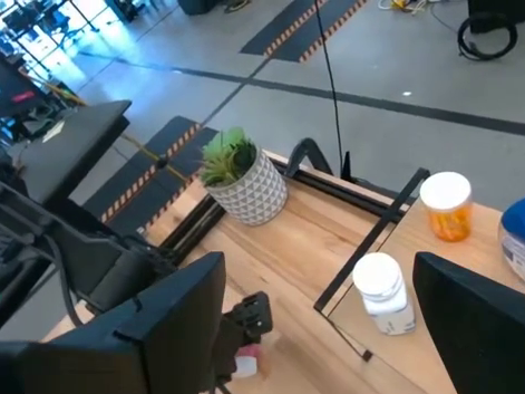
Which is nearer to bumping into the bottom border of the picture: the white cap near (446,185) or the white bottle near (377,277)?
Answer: The white bottle
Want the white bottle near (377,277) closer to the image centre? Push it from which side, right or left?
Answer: Right
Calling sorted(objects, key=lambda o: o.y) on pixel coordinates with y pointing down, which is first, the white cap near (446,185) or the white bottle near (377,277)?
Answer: The white cap
